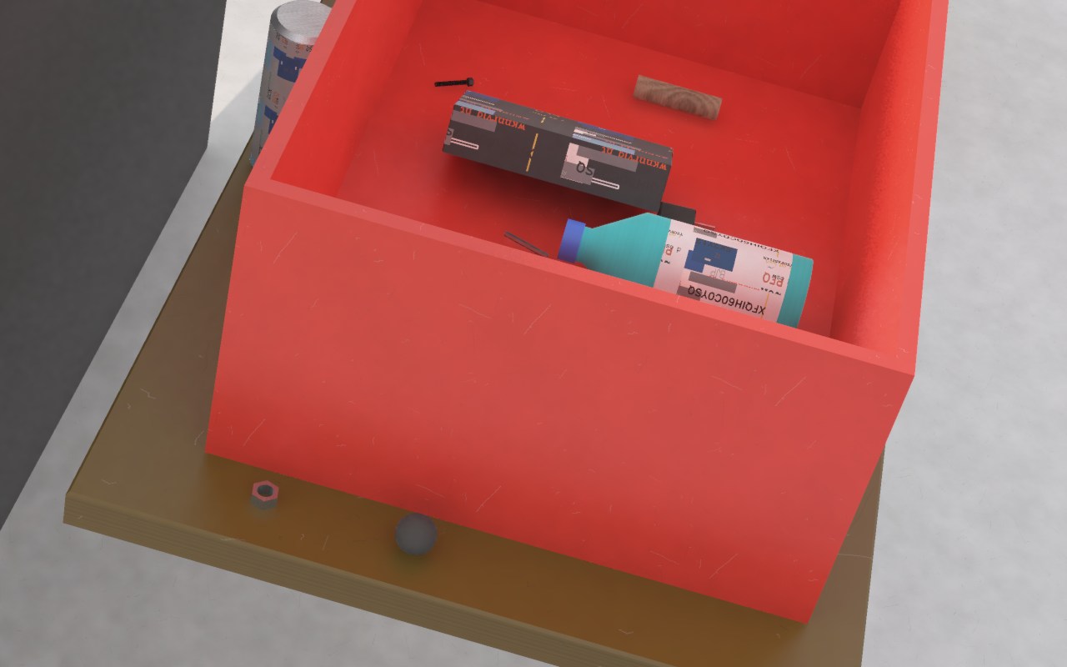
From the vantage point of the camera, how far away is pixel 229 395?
139.2 cm

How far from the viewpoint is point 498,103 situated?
1.691 m

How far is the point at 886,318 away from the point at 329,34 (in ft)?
1.285

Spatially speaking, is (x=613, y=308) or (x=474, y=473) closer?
(x=613, y=308)

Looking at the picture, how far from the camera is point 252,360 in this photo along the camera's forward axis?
137.0cm

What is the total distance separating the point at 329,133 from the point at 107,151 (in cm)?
76.1

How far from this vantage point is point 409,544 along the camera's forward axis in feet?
4.535

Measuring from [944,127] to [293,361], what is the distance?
1889 millimetres

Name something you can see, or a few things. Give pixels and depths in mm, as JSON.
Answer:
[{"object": "bottle", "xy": [694, 264], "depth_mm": 1566}, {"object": "bolt", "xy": [466, 82], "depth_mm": 1774}]

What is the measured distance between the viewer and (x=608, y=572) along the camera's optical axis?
1.421 m

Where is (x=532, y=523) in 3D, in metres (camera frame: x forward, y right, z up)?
(1.412, -0.001, -0.120)

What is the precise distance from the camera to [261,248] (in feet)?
4.304

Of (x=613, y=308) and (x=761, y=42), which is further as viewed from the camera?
(x=761, y=42)

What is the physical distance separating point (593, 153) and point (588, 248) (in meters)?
0.084

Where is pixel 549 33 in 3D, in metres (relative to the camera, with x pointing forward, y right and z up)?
(1.856, 0.014, 0.249)

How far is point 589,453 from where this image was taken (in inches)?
53.74

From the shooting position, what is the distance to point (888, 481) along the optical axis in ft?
8.296

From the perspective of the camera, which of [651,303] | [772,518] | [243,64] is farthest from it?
[243,64]
